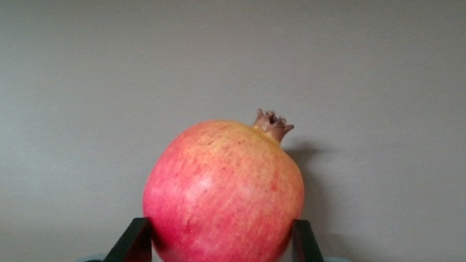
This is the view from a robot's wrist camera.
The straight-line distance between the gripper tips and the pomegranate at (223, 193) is 4.1 cm.
